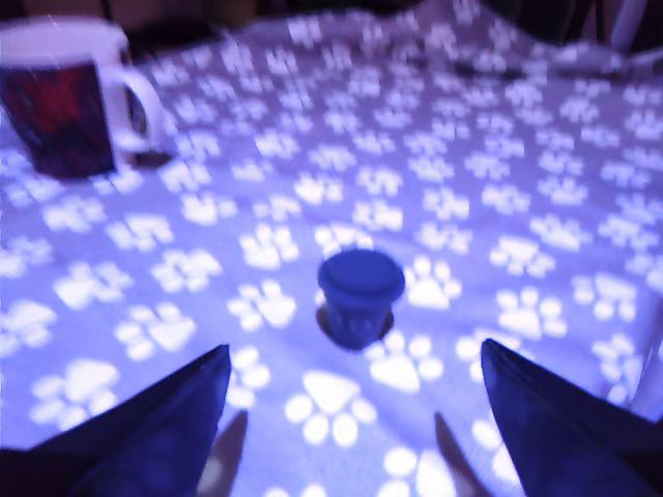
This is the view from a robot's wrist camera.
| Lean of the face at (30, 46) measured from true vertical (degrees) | 12 |
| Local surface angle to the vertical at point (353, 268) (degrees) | 81 |
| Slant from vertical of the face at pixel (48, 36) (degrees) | 13 |
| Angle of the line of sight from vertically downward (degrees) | 51 |
